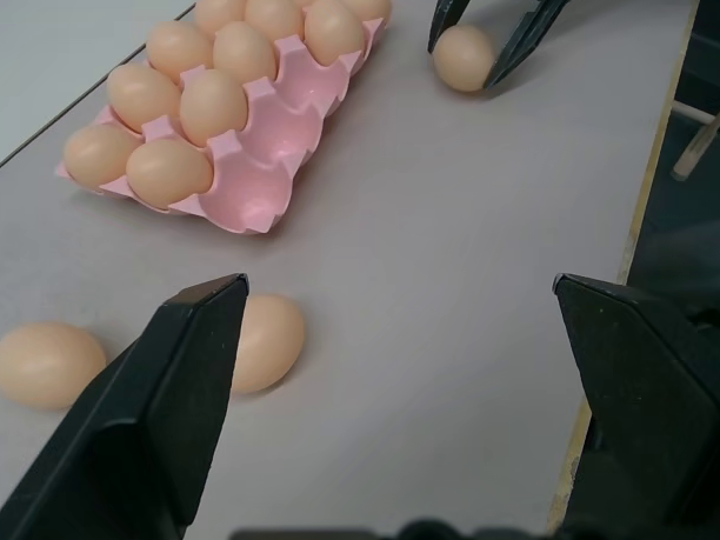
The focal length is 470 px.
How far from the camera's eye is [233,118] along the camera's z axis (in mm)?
263

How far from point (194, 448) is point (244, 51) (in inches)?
10.44

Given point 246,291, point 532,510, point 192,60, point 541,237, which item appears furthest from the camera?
point 192,60

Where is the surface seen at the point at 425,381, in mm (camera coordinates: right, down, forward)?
(30, 51, 210)

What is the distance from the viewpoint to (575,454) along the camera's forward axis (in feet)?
0.626

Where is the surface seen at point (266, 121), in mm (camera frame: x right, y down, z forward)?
(-56, -89, 276)

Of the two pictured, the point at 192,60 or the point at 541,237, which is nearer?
the point at 541,237

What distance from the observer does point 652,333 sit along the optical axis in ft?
0.233

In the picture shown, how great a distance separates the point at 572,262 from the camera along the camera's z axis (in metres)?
0.238

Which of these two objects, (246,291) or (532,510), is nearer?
(246,291)

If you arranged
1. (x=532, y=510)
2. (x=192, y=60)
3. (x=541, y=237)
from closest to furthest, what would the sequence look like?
(x=532, y=510) < (x=541, y=237) < (x=192, y=60)

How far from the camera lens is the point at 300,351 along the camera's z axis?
0.214 meters

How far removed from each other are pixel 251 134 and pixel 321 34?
8.2 centimetres

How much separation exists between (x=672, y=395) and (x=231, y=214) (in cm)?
22.7

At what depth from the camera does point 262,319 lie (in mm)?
202

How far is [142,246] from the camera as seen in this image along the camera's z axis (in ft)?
0.859

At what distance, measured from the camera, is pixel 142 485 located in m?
0.063

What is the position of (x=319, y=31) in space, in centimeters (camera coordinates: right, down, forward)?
(-2.6, -15.1, 28.9)

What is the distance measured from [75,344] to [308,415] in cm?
11.0

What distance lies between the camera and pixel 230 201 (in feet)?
0.848

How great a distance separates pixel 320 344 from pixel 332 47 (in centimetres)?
18.9

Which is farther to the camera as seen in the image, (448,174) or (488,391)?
(448,174)

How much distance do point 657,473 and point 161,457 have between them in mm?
73
